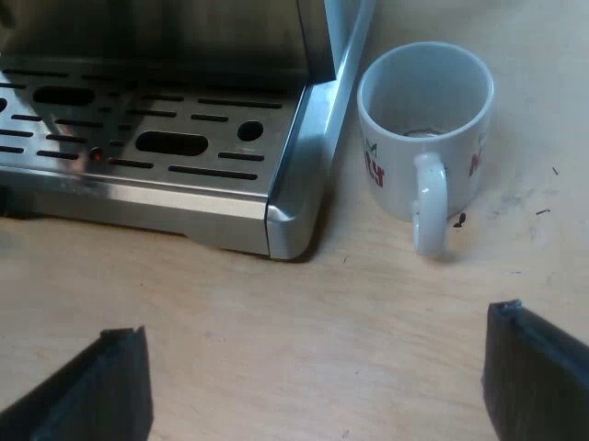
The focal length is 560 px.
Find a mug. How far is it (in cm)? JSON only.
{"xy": [426, 119], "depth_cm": 41.6}
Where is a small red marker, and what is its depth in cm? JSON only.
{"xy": [97, 158], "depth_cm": 41.6}
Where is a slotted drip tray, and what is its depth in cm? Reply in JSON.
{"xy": [166, 139], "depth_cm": 41.8}
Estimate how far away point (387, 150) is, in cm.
34.5
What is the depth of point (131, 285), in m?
0.419
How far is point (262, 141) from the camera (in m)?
0.395
